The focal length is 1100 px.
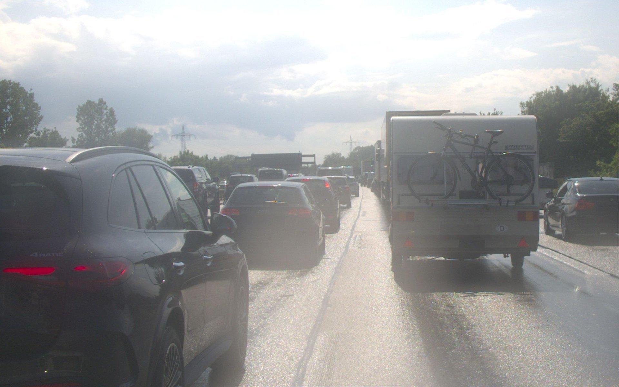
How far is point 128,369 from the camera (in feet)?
15.7

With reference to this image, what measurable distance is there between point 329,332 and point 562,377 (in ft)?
9.08

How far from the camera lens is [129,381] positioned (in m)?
4.79

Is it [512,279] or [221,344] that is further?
[512,279]

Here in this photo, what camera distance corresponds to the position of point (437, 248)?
15.9 metres

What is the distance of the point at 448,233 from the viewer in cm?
1583

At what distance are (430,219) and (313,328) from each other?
5.35m

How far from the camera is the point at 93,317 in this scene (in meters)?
4.67

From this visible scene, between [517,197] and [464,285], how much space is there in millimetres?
1460

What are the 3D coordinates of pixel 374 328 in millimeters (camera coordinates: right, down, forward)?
(651, 1346, 10804)

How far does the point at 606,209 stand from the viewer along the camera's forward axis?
2324cm

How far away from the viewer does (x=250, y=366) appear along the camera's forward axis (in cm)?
866

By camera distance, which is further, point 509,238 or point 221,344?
point 509,238

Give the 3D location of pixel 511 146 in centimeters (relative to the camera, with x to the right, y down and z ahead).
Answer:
(294, -62, 1589)

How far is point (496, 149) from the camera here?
15.7 metres

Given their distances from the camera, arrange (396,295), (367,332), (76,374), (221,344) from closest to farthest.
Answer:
1. (76,374)
2. (221,344)
3. (367,332)
4. (396,295)

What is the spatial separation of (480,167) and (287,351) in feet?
23.6

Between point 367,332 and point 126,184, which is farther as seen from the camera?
point 367,332

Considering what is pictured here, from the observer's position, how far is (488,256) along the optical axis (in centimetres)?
1646

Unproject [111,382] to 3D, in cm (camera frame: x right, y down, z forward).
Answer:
(-81, 79, 459)

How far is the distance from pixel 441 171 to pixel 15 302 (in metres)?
11.9

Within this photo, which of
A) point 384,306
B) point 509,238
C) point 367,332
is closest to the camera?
point 367,332

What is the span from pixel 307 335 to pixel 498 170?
9.58 metres
